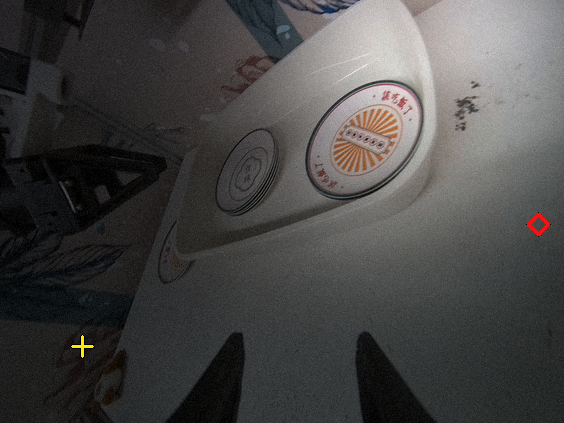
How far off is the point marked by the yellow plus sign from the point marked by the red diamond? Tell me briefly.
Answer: 0.958 metres
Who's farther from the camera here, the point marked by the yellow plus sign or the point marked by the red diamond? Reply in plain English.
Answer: The point marked by the yellow plus sign, I'd say.
